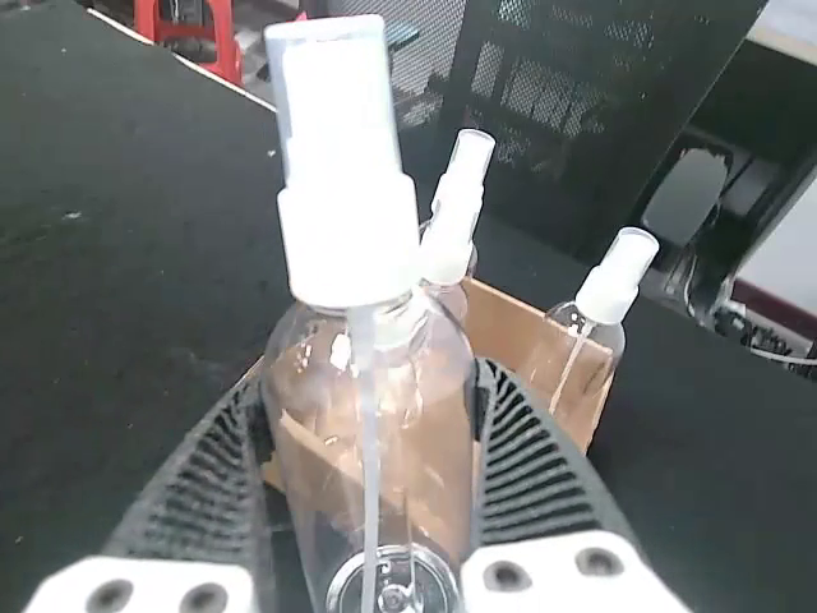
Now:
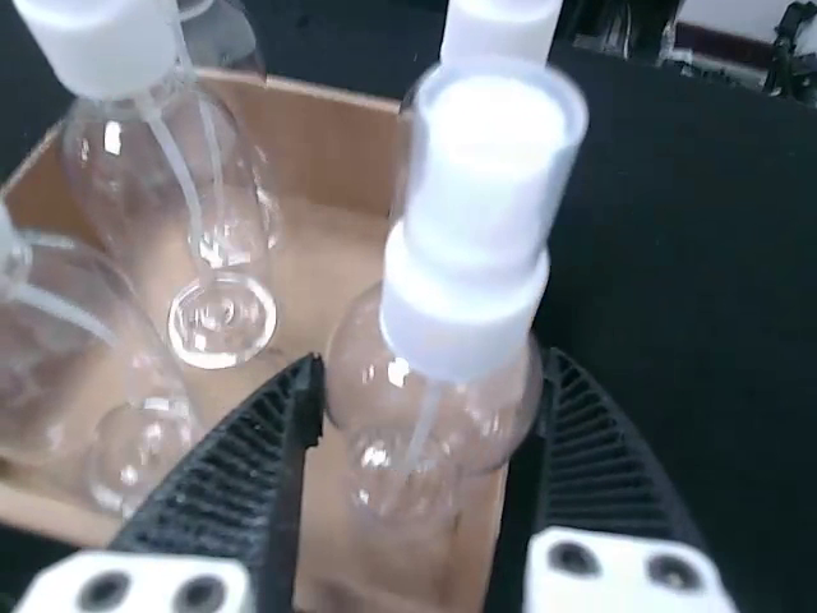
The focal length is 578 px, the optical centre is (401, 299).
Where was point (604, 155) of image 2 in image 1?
[658, 374]
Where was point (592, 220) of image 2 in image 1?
[644, 413]
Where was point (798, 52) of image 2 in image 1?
out of view
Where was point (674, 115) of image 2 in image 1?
[709, 361]
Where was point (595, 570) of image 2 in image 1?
on the gripper
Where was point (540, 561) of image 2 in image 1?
on the gripper
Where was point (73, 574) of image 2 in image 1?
on the gripper
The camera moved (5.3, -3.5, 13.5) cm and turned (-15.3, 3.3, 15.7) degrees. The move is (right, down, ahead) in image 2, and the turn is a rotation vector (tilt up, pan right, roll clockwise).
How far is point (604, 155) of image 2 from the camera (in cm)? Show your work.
Match in image 1: (658, 374)
Lens distortion: small
Corrected for the turn = (658, 374) rotated by (15.3, -3.3, -15.7) degrees = (613, 153)
Parallax in x = 613 - 604 = 9 px, too small to triangulate
Estimated depth ≈ 26.3 cm
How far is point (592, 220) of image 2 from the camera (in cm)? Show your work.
Match in image 1: (644, 413)
Lens distortion: small
Corrected for the turn = (644, 413) rotated by (15.3, -3.3, -15.7) degrees = (606, 195)
Parallax in y = 195 - 220 = -25 px
Pixels from centre = 195 - 299 = -104 px
Depth = (focal length · move down - pixels from centre · move ahead) / parallax = (578 · (-3.5) - (-104) · 13.5) / (-25) = (-2023 - (-1404)) / (-25) = -619 / (-25) = 24.8 cm
